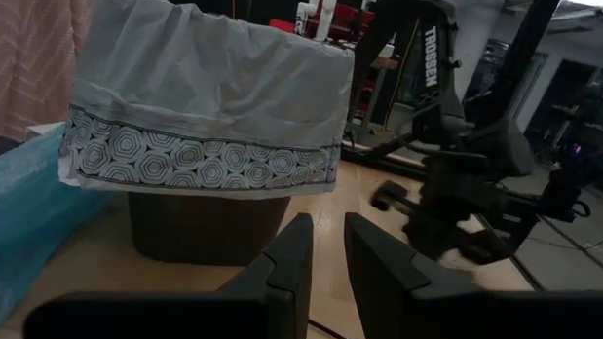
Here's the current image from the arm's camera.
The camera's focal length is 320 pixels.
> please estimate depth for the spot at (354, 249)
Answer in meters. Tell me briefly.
From the viewpoint of this photo, the spot at (354, 249) is 0.091 m away.
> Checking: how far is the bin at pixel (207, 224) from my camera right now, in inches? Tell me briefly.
In camera coordinates, the bin at pixel (207, 224) has a depth of 12.0 in.
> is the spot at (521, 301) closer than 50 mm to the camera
Yes.
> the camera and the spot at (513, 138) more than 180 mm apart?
Yes.
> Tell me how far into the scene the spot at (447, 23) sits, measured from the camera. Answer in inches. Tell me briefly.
Looking through the camera, the spot at (447, 23) is about 19.2 in away.
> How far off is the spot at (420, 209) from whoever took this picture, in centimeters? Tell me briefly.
From the viewpoint of this photo, the spot at (420, 209) is 41.2 cm away.
